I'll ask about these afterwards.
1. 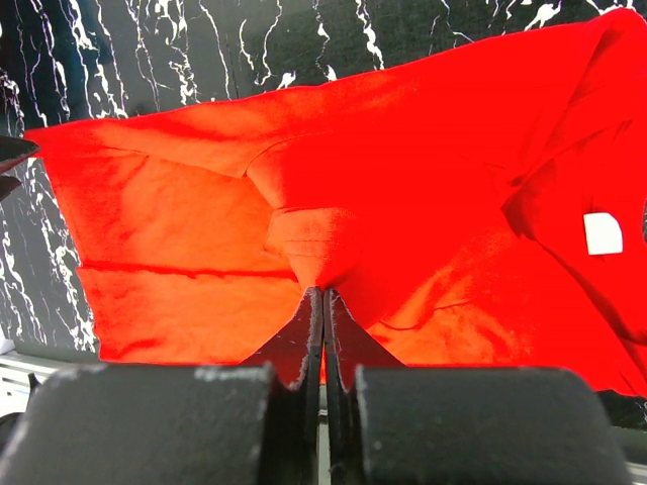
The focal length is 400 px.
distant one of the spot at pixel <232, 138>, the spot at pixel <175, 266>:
the spot at pixel <175, 266>
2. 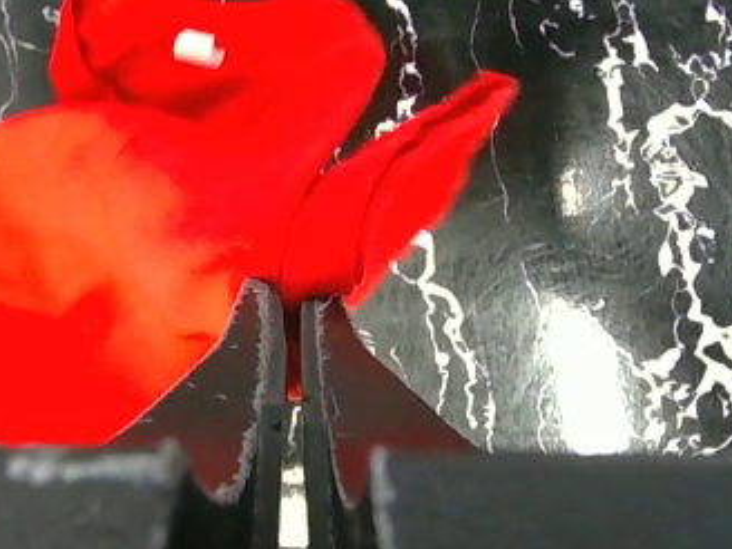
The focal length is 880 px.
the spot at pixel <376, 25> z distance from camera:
18 inches
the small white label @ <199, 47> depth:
18 inches
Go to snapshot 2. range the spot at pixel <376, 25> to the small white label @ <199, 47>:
4 inches
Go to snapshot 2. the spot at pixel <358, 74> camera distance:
18 inches
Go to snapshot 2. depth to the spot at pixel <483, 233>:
18 inches
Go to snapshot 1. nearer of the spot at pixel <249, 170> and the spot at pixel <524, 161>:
the spot at pixel <524, 161>
